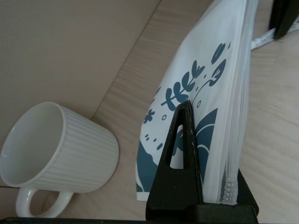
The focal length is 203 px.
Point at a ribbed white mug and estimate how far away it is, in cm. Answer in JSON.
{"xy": [58, 149], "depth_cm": 19.7}
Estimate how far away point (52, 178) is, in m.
0.21
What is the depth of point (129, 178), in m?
0.26
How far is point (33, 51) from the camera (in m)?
0.24
